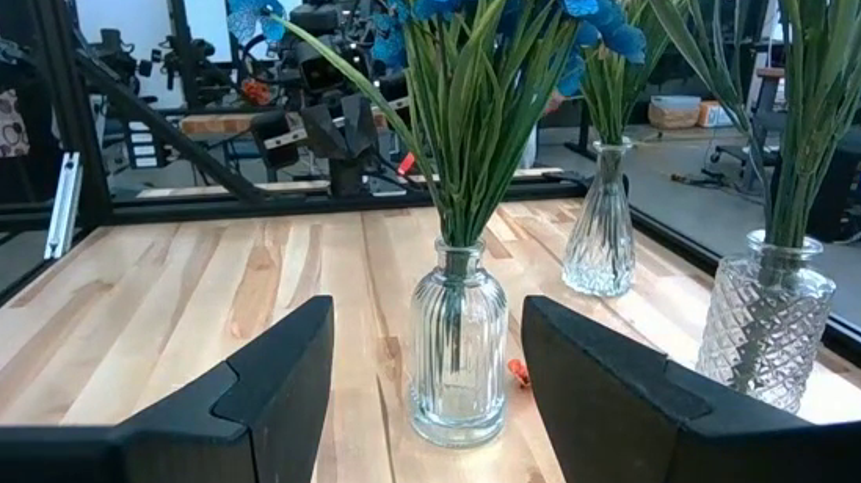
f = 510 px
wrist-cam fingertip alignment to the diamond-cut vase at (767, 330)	Right 0.192 m, down 0.087 m
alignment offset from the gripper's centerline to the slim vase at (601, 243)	Right 0.191 m, down 0.122 m
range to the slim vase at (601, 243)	0.490 m
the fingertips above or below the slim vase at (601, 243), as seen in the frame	Below
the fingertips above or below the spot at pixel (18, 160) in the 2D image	Below
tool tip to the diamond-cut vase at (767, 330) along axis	0.142 m
